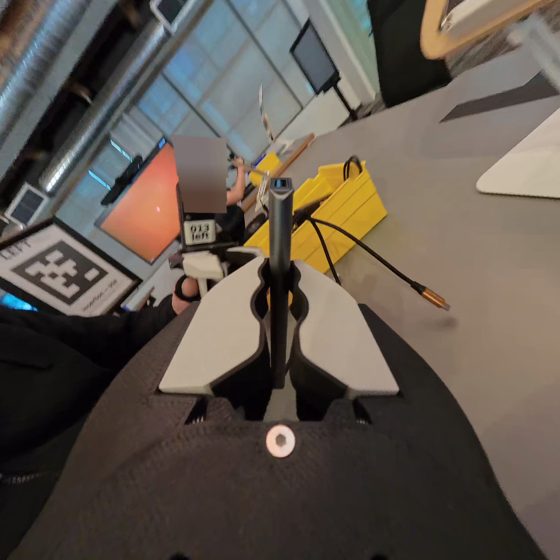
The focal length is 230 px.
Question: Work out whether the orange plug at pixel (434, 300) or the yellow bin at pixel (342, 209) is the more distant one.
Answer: the yellow bin

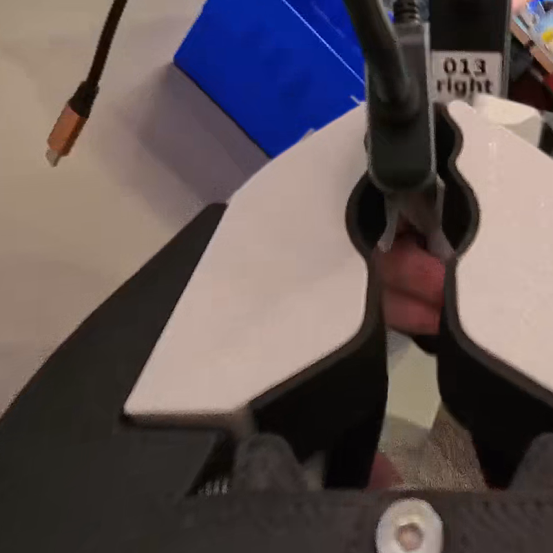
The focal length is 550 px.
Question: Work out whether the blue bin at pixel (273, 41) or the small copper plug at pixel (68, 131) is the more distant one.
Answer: the blue bin

